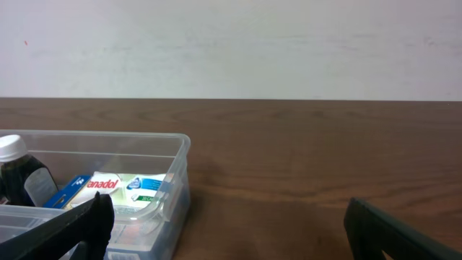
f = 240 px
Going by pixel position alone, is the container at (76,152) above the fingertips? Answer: Yes.
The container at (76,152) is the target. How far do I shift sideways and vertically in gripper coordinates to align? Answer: The gripper should go 0.225 meters left and 0.102 meters down.
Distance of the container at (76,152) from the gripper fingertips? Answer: Something like 0.331 meters.
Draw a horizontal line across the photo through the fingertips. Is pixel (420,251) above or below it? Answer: Pixel (420,251) appears below the fingertips in the photo.
